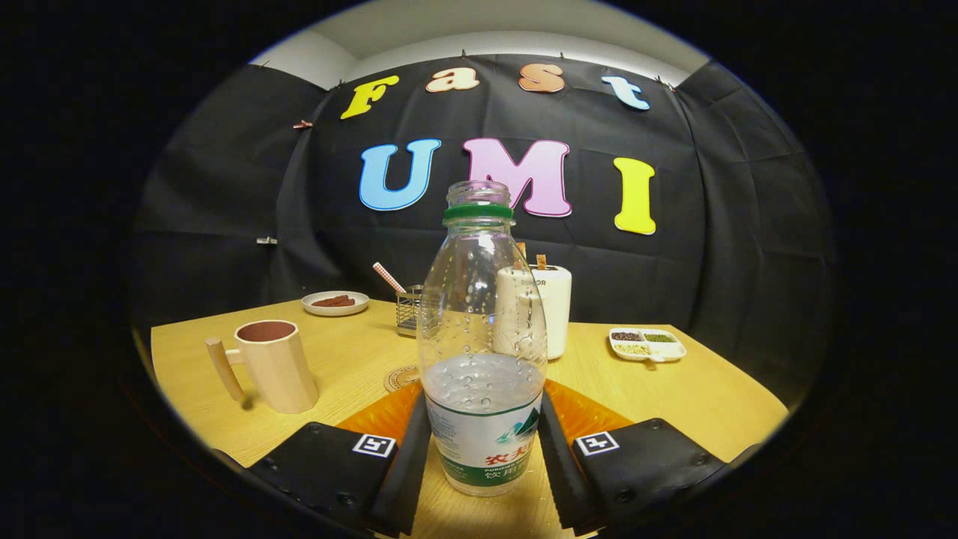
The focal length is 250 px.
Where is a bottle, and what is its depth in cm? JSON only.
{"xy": [480, 323], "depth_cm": 9.0}
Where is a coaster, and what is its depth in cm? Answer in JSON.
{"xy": [404, 376], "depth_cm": 28.3}
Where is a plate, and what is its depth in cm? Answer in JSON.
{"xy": [327, 311], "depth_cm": 51.4}
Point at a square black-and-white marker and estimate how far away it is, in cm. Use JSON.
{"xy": [596, 442], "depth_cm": 6.1}
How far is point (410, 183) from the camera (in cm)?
74.2
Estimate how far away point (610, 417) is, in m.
0.082
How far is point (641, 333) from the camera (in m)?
0.428
